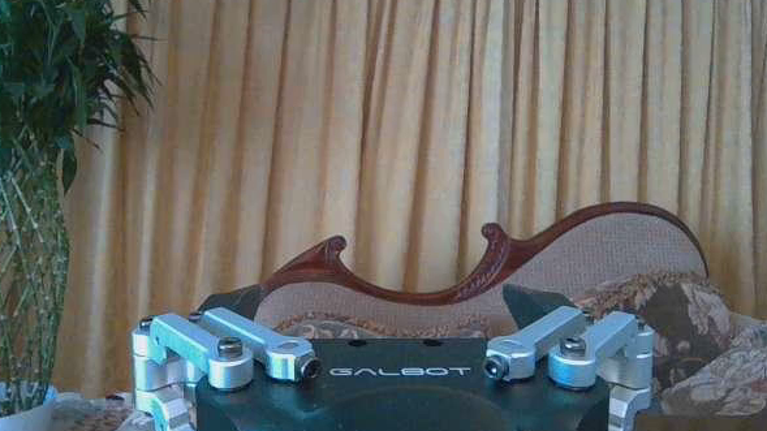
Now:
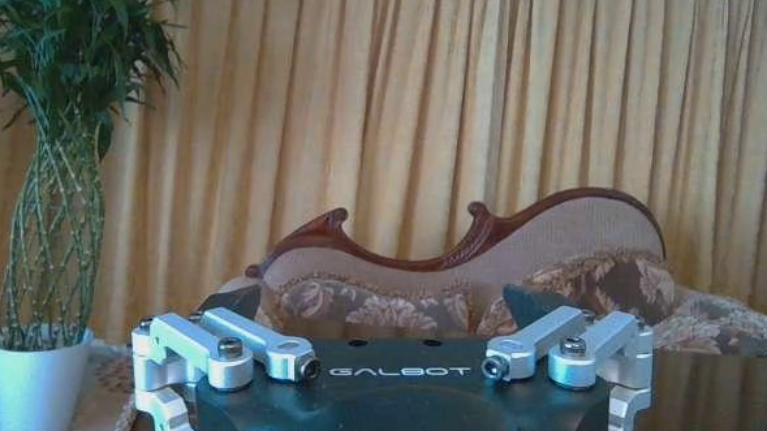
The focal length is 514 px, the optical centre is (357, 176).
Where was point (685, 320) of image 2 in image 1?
[750, 356]
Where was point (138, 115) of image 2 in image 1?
[114, 141]
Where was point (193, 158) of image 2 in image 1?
[175, 186]
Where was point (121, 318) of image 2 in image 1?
[98, 368]
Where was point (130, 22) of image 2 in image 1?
[92, 35]
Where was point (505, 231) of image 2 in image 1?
[525, 255]
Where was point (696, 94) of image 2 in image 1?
[721, 96]
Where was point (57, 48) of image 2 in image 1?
[7, 65]
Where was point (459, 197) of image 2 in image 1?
[469, 220]
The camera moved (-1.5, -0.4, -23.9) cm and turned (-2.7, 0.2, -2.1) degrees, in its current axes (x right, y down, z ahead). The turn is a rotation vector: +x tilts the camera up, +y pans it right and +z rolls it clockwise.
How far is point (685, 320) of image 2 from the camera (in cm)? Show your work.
Match in image 1: (750, 356)
Lens distortion: small
With the camera's turn undone = (750, 356) rotated by (2.7, -0.2, 2.1) degrees = (735, 343)
Parallax in x = 735 − 685 = 50 px
Pixels from centre = 735 − 357 = 378 px
Depth = (focal length × move right − pixels from centre × move ahead) ÷ parallax = (514 × (-1.5) − 378 × (-23.9)) ÷ 50 = (-771 − (-9034.2)) ÷ 50 = 8263.2 ÷ 50 = 165.3 cm
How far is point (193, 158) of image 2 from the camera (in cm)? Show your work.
Match in image 1: (175, 186)
Lens distortion: small
With the camera's turn undone = (175, 186) rotated by (2.7, -0.2, 2.1) degrees = (173, 155)
Parallax in x = 173 − 193 = -20 px
Pixels from centre = 173 − 357 = -184 px
Depth = (focal length × move right − pixels from centre × move ahead) ÷ parallax = (514 × (-1.5) − (-184) × (-23.9)) ÷ (-20) = (-771 − 4397.6) ÷ (-20) = -5168.6 ÷ (-20) = 258.4 cm
